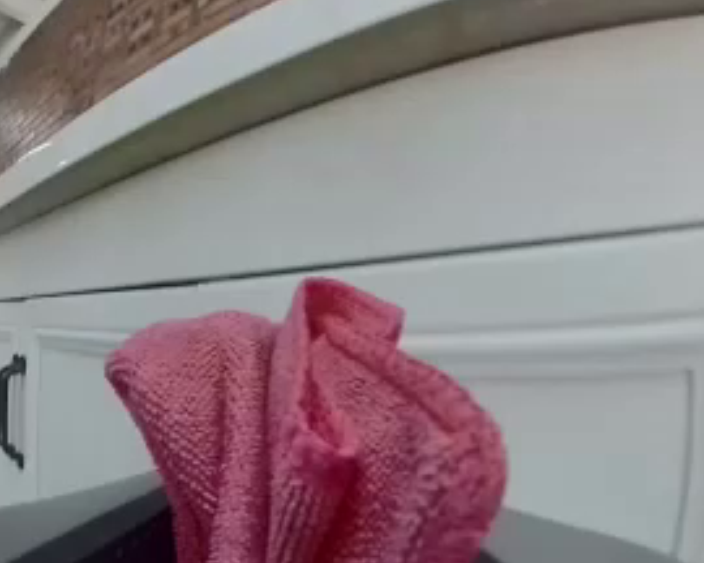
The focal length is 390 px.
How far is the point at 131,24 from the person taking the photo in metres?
1.140

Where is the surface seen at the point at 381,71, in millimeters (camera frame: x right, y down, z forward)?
(18, -106, 190)

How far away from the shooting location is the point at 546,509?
0.484 ft

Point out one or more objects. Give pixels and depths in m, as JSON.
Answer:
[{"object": "pink cloth", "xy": [311, 483], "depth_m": 0.064}]

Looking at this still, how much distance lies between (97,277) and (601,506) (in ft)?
1.175

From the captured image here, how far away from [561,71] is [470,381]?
0.464 feet

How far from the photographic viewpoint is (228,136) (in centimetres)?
23.8

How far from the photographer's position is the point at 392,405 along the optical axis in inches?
2.94

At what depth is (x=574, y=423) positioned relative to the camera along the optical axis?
14.8 cm

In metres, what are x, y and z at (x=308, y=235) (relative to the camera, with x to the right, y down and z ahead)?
(-0.022, -0.024, 0.205)

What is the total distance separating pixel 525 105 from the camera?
16.6cm

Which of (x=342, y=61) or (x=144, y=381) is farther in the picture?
(x=342, y=61)

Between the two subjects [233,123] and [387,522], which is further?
[233,123]

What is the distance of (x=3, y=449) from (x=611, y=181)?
0.566 m

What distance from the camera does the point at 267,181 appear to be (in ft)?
0.723

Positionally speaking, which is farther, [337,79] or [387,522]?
[337,79]

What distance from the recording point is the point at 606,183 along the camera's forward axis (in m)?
0.150

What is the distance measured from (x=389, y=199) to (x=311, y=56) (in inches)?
3.14
